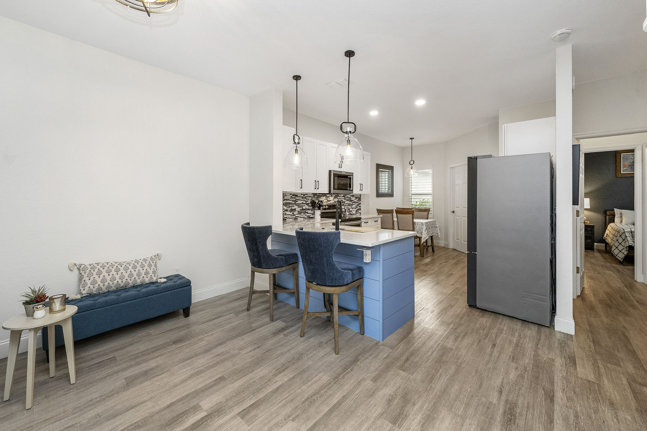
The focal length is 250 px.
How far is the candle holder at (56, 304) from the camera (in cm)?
177.1
